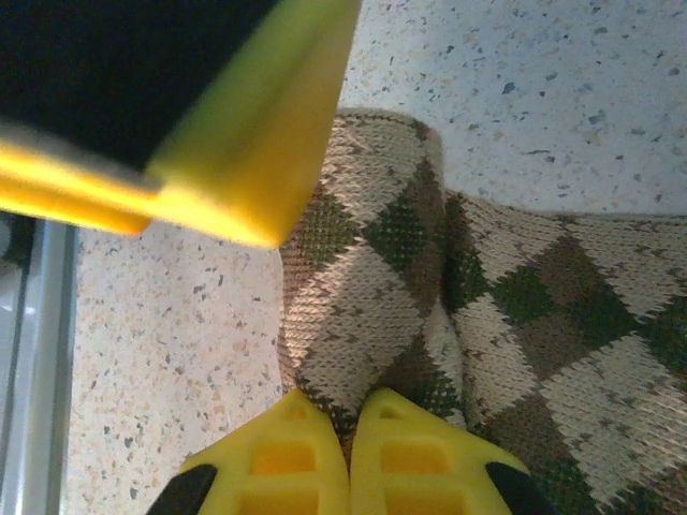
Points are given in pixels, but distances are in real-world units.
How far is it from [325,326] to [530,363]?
0.155 ft

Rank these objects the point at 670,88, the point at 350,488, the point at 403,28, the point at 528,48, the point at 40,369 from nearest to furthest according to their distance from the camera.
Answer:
1. the point at 350,488
2. the point at 670,88
3. the point at 528,48
4. the point at 403,28
5. the point at 40,369

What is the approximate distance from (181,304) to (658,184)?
15.2 cm

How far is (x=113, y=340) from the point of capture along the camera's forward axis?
166 mm

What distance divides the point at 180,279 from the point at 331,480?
12.1 centimetres

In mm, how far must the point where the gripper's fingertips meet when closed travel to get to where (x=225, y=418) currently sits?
58

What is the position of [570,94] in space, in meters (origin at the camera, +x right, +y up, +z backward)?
(0.064, 0.048, -0.118)

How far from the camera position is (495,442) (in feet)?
0.303

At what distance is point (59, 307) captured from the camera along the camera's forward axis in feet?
0.626

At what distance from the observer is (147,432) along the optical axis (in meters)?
0.144

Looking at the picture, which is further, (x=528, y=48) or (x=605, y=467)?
(x=528, y=48)

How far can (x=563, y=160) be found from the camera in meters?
0.113

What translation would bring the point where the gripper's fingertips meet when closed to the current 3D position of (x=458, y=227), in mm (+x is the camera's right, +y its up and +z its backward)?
(28, 43, -17)

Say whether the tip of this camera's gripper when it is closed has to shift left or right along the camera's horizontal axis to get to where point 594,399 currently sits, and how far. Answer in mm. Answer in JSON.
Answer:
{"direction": "right", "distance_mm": 50}

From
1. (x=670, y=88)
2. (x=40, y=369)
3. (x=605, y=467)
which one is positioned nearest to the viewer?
(x=605, y=467)

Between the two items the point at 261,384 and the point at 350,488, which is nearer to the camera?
the point at 350,488

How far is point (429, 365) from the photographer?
0.324ft

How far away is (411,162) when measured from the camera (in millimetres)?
93

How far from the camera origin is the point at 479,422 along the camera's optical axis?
96 millimetres

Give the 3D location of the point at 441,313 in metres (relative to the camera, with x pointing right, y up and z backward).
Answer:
(0.024, -0.013, -0.106)

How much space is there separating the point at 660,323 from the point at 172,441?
0.141m

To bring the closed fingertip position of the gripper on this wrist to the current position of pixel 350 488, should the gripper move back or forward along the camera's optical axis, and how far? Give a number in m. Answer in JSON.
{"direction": "back", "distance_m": 0.035}

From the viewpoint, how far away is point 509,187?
11.7cm

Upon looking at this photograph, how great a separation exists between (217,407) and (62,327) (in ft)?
0.320

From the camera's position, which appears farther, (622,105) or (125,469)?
(125,469)

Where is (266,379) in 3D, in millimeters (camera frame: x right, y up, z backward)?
(-24, -37, -131)
